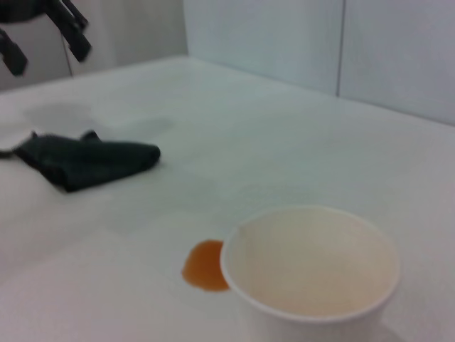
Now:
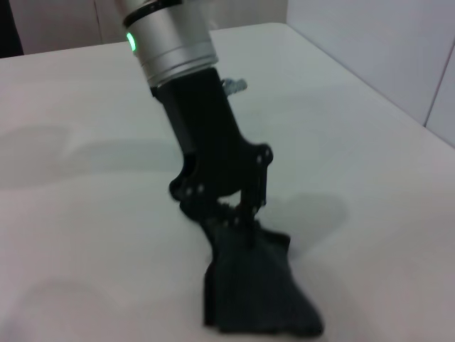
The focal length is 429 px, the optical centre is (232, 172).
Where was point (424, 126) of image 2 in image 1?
[337, 96]
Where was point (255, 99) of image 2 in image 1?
[174, 104]
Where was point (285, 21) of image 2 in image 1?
[187, 53]
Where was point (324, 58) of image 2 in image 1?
[232, 69]
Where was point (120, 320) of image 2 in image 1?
[61, 298]
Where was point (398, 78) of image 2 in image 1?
[303, 61]
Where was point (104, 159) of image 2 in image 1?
[17, 172]
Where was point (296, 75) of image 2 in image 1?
[209, 83]
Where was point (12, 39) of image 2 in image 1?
out of view
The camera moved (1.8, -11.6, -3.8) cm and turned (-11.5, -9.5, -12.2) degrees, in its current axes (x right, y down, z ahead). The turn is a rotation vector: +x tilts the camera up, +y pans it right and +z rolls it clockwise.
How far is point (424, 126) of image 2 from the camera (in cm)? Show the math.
Match in image 1: (337, 96)
Lens distortion: small
With the camera's turn undone = (337, 96) rotated by (11.5, 9.5, 12.2) degrees = (450, 31)
Disparity in y = 31 - 126 = -95 px
Pixels from centre = 31 - 172 = -141 px
Depth = (focal length × move down - pixels from centre × move ahead) / disparity = (429 × (-11.6) - (-141) × (-3.8)) / (-95) = (-4976.4 - 535.8) / (-95) = -5512.2 / (-95) = 58.0 cm
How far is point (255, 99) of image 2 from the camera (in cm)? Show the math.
Match in image 1: (174, 104)
Lens distortion: small
With the camera's turn undone = (174, 104) rotated by (11.5, 9.5, 12.2) degrees = (270, 9)
Disparity in y = 9 - 99 = -90 px
Pixels from centre = 9 - 172 = -163 px
Depth = (focal length × move down - pixels from centre × move ahead) / disparity = (429 × (-11.6) - (-163) × (-3.8)) / (-90) = (-4976.4 - 619.4) / (-90) = -5595.8 / (-90) = 62.2 cm
